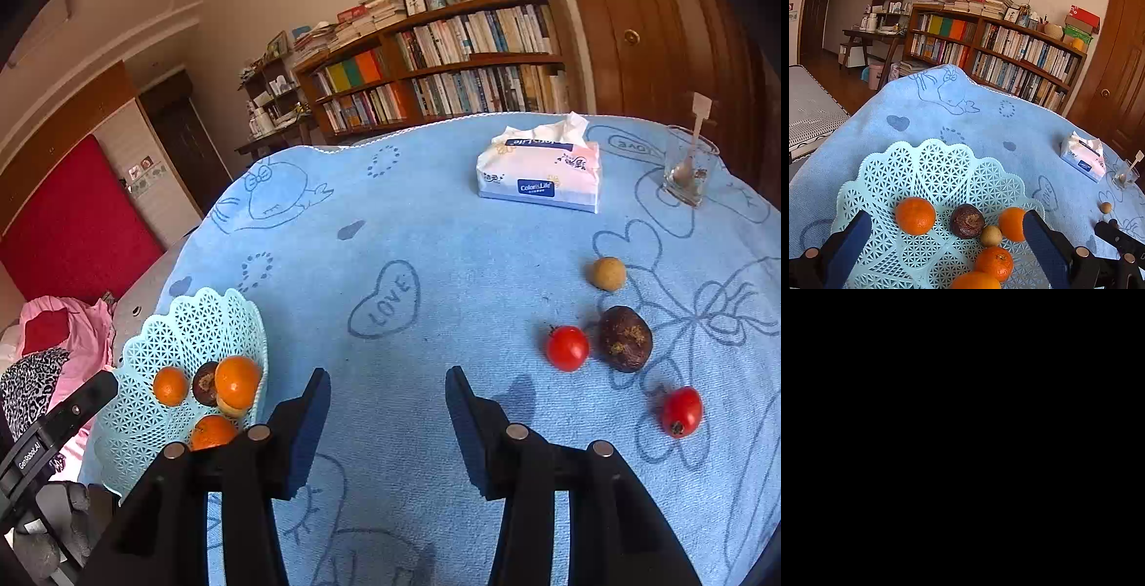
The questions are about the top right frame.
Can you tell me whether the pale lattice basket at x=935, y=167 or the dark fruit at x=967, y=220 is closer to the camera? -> The dark fruit
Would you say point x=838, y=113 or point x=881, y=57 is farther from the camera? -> Point x=881, y=57
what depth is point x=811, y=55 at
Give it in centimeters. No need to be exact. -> 297 centimeters
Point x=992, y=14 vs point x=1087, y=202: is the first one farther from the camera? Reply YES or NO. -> YES
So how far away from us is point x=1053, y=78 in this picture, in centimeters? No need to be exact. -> 116 centimeters
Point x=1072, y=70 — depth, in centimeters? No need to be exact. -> 112 centimeters
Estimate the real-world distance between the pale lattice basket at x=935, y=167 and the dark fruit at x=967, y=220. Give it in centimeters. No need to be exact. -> 8 centimeters
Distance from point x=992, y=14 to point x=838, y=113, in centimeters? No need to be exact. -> 127 centimeters
